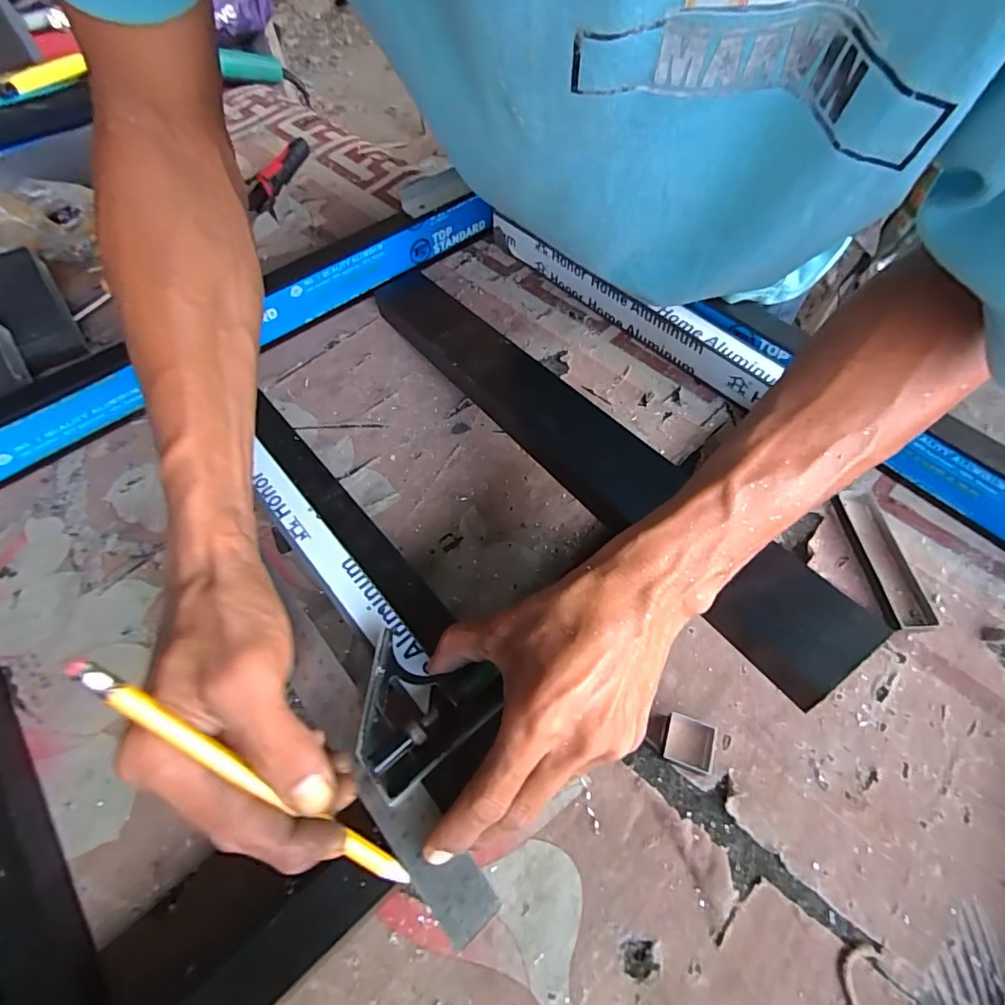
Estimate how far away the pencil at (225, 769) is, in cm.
19.3
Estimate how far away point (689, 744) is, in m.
0.28
